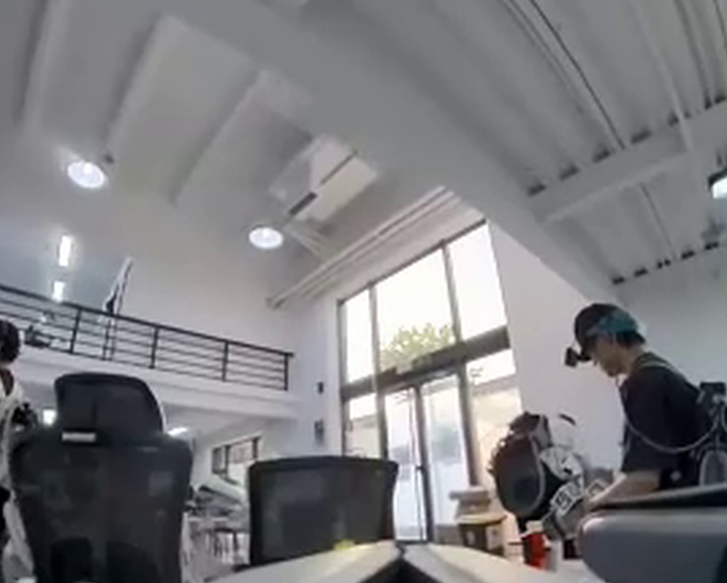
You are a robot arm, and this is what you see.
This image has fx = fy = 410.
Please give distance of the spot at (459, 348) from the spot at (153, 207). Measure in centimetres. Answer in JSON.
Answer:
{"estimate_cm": 505.3}
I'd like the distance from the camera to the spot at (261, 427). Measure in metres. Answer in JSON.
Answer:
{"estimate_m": 7.276}
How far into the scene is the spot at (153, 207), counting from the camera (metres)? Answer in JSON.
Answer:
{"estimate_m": 6.109}
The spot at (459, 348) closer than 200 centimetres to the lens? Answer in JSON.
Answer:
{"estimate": false}
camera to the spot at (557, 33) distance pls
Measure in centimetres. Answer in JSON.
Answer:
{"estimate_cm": 152.0}
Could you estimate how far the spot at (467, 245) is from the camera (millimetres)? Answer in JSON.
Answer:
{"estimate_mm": 5562}
